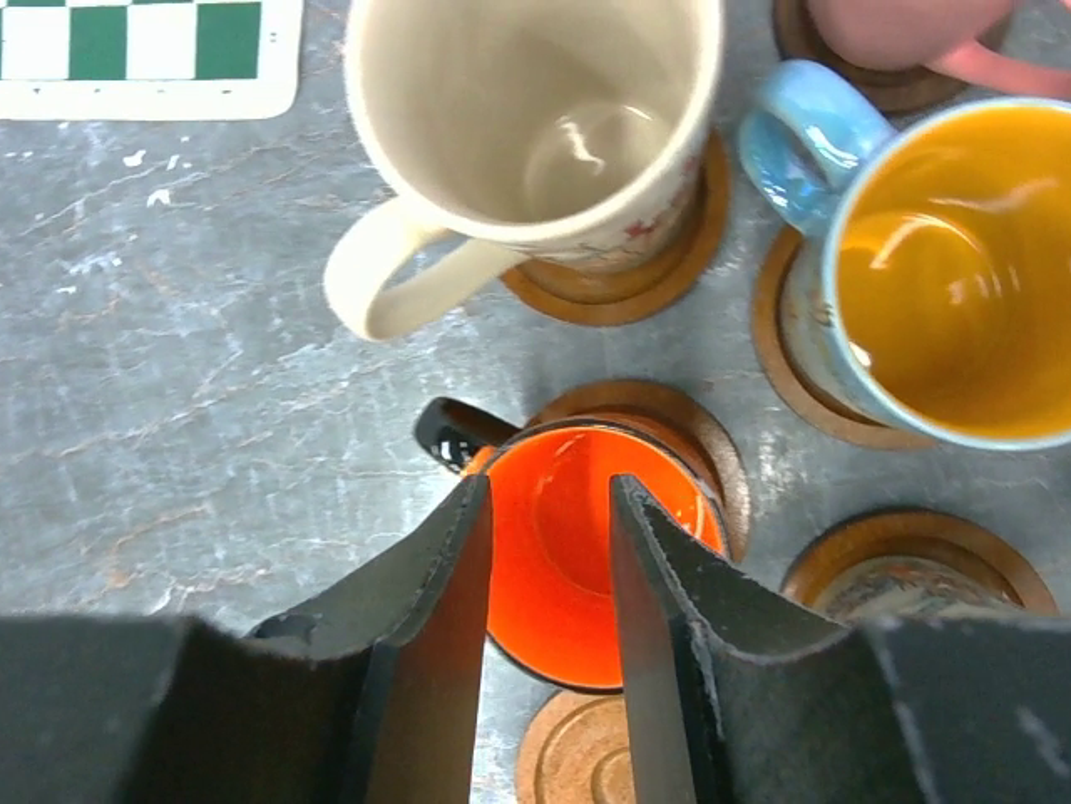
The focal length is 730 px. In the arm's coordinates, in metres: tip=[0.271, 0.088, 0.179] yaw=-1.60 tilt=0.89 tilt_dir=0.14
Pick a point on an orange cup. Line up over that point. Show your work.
Orange cup: at (606, 451)
Where the gripper would land: (636, 437)
Error right in the image ~ -0.010 m
Error up in the image ~ -0.004 m
Image right, in the arm's axes = (cos(yaw), sin(yaw)) = (cos(-1.60), sin(-1.60)) = (-0.029, -1.000)
Image up, in the arm's axes = (-sin(yaw), cos(yaw)) = (1.000, -0.029)
Move = error right * image right + error up * image up = -0.010 * (-0.029, -1.000) + (-0.004) * (1.000, -0.029) = (-0.004, 0.010) m
New position = tip + move = (0.271, 0.088) + (-0.004, 0.010) = (0.267, 0.098) m
Distance to move = sqrt((-0.004)**2 + 0.010**2) = 0.011 m
Lined up already (within 0.02 m)? 0.011 < 0.02, so yes
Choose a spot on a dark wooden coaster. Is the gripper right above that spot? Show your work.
Dark wooden coaster: at (593, 300)
Where the gripper would land: (636, 437)
Error right in the image ~ -0.017 m
Error up in the image ~ 0.059 m
Image right, in the arm's axes = (cos(yaw), sin(yaw)) = (cos(-1.60), sin(-1.60)) = (-0.029, -1.000)
Image up, in the arm's axes = (-sin(yaw), cos(yaw)) = (1.000, -0.029)
Move = error right * image right + error up * image up = -0.017 * (-0.029, -1.000) + 0.059 * (1.000, -0.029) = (0.059, 0.015) m
New position = tip + move = (0.271, 0.088) + (0.059, 0.015) = (0.330, 0.103) m
Distance to move = sqrt(0.059**2 + 0.015**2) = 0.061 m
Lined up (within 0.02 m)? 0.061 >= 0.02, so no
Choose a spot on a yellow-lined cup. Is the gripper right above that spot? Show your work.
Yellow-lined cup: at (1001, 275)
Where the gripper would land: (636, 437)
Error right in the image ~ 0.136 m
Error up in the image ~ 0.062 m
Image right, in the arm's axes = (cos(yaw), sin(yaw)) = (cos(-1.60), sin(-1.60)) = (-0.029, -1.000)
Image up, in the arm's axes = (-sin(yaw), cos(yaw)) = (1.000, -0.029)
Move = error right * image right + error up * image up = 0.136 * (-0.029, -1.000) + 0.062 * (1.000, -0.029) = (0.058, -0.138) m
New position = tip + move = (0.271, 0.088) + (0.058, -0.138) = (0.329, -0.050) m
Distance to move = sqrt(0.058**2 + (-0.138)**2) = 0.150 m
Lined up (within 0.02 m)? 0.150 >= 0.02, so no
